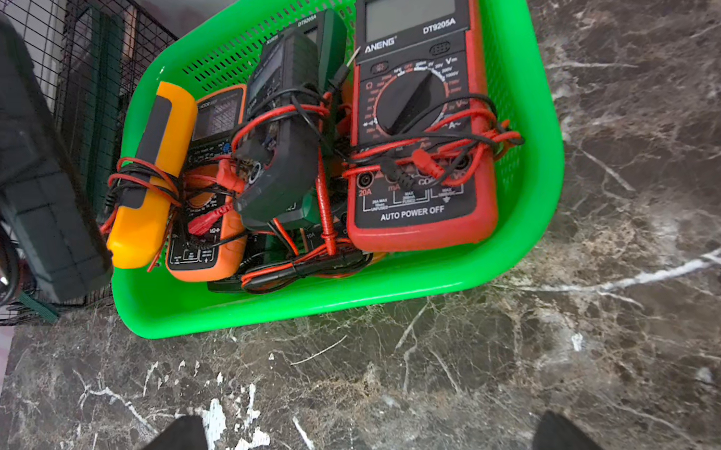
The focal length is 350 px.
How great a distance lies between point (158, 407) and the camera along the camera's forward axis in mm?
403

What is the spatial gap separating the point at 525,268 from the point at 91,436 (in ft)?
1.80

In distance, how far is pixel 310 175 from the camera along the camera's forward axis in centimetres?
20.5

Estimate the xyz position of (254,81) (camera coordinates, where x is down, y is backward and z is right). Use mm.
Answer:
(-102, -273, -81)

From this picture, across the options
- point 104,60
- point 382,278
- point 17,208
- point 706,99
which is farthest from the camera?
point 104,60

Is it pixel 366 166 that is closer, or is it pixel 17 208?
pixel 17 208

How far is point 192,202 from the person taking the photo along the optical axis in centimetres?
31.9

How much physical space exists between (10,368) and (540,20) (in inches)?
33.51

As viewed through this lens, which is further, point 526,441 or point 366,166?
point 526,441

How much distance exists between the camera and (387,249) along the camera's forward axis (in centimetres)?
20.8

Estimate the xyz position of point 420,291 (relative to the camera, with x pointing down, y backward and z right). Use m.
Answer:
(0.035, -0.197, 0.034)

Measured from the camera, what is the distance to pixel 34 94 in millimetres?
147

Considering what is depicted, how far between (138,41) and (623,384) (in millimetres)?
570

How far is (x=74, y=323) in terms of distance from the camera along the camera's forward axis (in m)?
0.51

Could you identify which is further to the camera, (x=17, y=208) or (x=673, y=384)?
(x=673, y=384)

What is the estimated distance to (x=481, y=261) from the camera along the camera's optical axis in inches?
7.30

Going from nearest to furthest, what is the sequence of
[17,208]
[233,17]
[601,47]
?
[17,208] → [601,47] → [233,17]

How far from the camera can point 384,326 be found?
30.3 cm

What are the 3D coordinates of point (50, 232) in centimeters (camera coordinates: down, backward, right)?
(0.3, -15.5, -13.5)

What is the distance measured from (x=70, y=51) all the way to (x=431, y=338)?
17.34 inches

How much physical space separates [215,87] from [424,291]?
0.33 meters

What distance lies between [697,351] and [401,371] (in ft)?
0.64

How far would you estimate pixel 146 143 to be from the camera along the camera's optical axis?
0.922 feet
